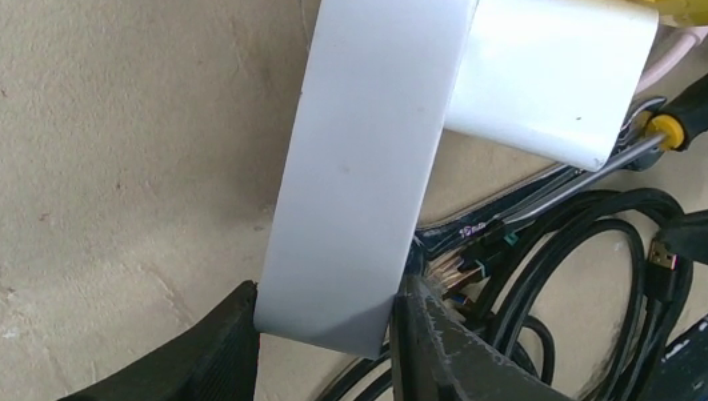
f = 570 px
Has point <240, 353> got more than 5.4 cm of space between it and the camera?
yes
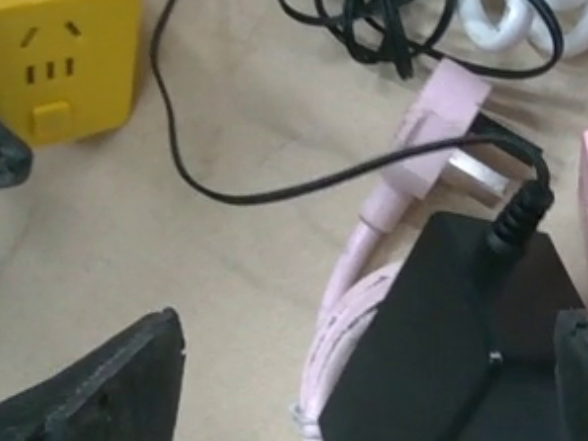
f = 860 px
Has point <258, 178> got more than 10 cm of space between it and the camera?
yes
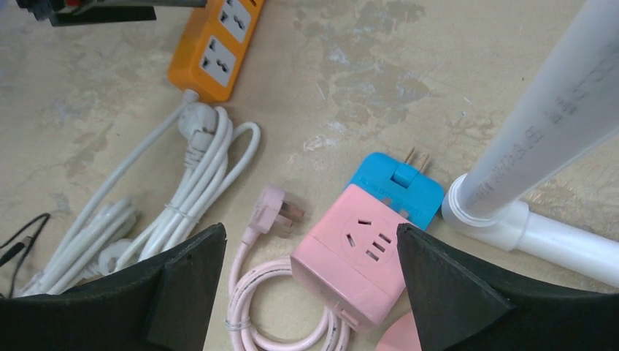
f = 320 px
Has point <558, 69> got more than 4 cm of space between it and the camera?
yes
